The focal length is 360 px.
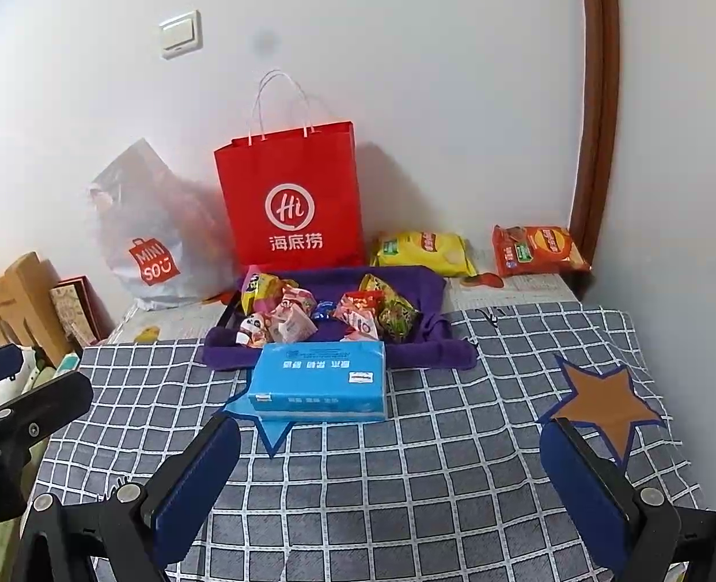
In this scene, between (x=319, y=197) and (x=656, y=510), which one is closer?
(x=656, y=510)

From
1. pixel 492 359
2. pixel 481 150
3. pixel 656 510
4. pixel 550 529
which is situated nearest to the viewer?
pixel 656 510

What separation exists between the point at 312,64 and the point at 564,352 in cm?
63.0

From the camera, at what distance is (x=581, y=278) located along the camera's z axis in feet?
2.28

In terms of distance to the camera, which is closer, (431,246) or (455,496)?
(455,496)

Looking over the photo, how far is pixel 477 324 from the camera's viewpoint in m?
0.51

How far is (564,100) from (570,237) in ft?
0.93

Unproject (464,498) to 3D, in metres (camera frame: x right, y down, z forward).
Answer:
(0.101, 0.202, 0.293)

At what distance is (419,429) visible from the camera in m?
0.37

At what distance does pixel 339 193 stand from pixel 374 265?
148mm

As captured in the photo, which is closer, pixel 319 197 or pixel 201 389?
pixel 201 389

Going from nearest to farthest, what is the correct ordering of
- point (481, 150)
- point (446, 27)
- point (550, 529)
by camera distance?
point (550, 529), point (446, 27), point (481, 150)

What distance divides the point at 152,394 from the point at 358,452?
1.054ft

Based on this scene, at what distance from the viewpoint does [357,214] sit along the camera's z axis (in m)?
0.57

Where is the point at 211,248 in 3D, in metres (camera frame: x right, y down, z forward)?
(-0.268, -0.081, 0.610)

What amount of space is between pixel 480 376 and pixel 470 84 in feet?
1.66

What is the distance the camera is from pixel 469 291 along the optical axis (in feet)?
1.93

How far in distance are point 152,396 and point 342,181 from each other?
0.43 metres

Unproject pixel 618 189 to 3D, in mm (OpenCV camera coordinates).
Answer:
(493, -209, 530)

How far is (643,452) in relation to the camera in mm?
282

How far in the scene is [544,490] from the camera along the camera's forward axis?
10.96 inches

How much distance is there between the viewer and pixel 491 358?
44.9 cm

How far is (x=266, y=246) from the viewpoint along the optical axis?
61.2 centimetres
